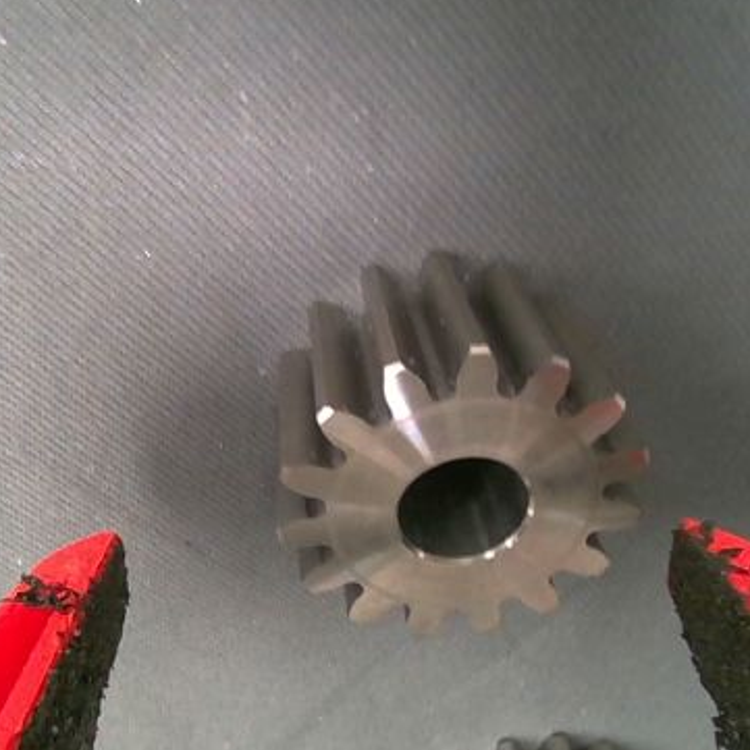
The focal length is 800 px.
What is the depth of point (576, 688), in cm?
14.9
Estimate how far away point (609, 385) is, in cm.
8.8
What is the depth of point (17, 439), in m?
0.111
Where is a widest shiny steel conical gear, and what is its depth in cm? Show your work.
Position in the image: (412, 402)
Endpoints: (282, 444), (606, 439)
Size in the image = sqrt((606 - 282)^2 + (444 - 439)^2) = 324 px
True size: about 3.7 cm
Depth = focal length * true size / size in the image = 800 * 3.7 / 324 = 9.1 cm
